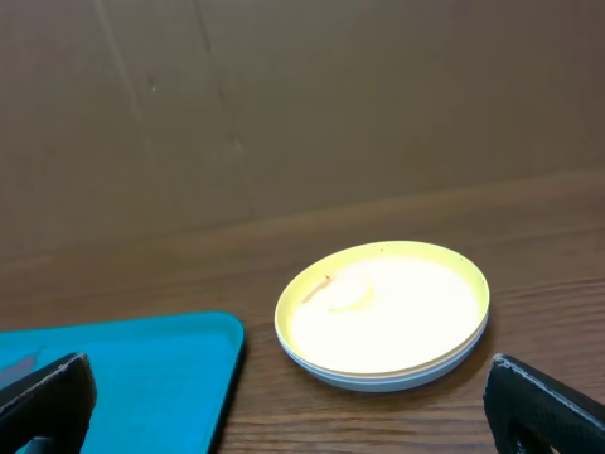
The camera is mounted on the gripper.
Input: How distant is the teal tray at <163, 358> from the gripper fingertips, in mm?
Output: 333
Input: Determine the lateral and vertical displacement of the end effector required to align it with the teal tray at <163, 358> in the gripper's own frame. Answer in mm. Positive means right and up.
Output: -121, -208
